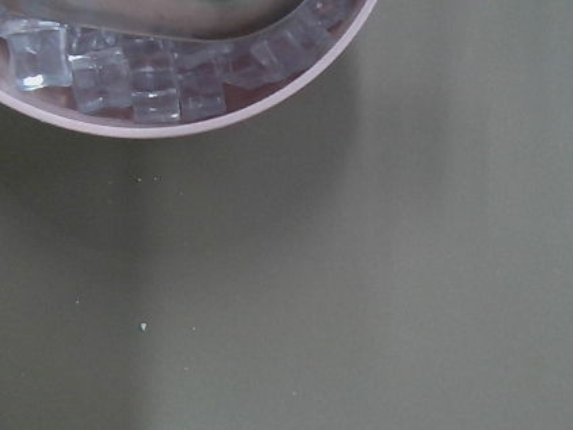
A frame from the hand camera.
Operator: What depth would a depth sensor at the camera report for the surface at (95, 57) (millimetres)? Number only.
Robot: 265
Operator: What depth would a depth sensor at the camera report for the surface at (549, 222) (millimetres)? Number only.
Robot: 338
Operator: What depth would a depth sensor at the camera report for the surface at (157, 15) (millimetres)? Number only.
Robot: 242
Operator: What depth would a depth sensor at the camera report for the surface at (19, 398) (millimetres)? Number only.
Robot: 310
Operator: What depth would a depth sensor at the camera report for the surface at (562, 260) (millimetres)? Number only.
Robot: 337
Operator: What depth would a depth sensor at the camera report for the surface at (222, 145) (millimetres)? Number only.
Robot: 325
Operator: If I'm looking through this camera, how far away is the surface at (174, 196) (millimetres)? Number only.
Robot: 322
